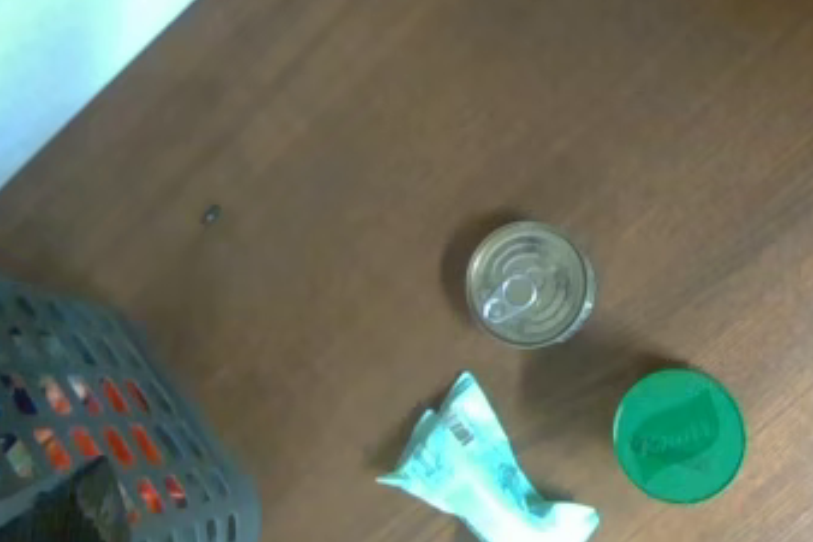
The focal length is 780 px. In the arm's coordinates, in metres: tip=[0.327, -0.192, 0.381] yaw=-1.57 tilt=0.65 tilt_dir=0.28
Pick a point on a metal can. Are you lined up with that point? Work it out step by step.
Metal can: pixel (527, 266)
Spot straight below the gripper: (656, 397)
Error right in the image ≈ -0.077 m
Error up in the image ≈ 0.074 m
Image right, in the arm's axes = (cos(yaw), sin(yaw)) = (cos(-1.57), sin(-1.57)) = (0.001, -1.000)
Image up, in the arm's axes = (-sin(yaw), cos(yaw)) = (1.000, 0.001)
Move = error right · image right + error up · image up = -0.077 · (0.001, -1.000) + 0.074 · (1.000, 0.001) = (0.074, 0.077) m
Goal = tip + move = (0.327, -0.192) + (0.074, 0.077) = (0.401, -0.115) m
Distance to move = √(0.074² + 0.077²) = 0.107 m
Lined up (within 0.02 m)? 0.107 ≥ 0.02, so no
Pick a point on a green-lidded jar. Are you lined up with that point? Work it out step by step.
Green-lidded jar: pixel (679, 429)
Spot straight below the gripper: (656, 397)
Error right in the image ≈ 0.011 m
Error up in the image ≈ -0.016 m
Image right, in the arm's axes = (cos(yaw), sin(yaw)) = (cos(-1.57), sin(-1.57)) = (0.001, -1.000)
Image up, in the arm's axes = (-sin(yaw), cos(yaw)) = (1.000, 0.001)
Move = error right · image right + error up · image up = 0.011 · (0.001, -1.000) + (-0.016) · (1.000, 0.001) = (-0.016, -0.011) m
Goal = tip + move = (0.327, -0.192) + (-0.016, -0.011) = (0.311, -0.203) m
Distance to move = √((-0.016)² + (-0.011)²) = 0.019 m
Lined up (within 0.02 m)? 0.019 < 0.02, so yes
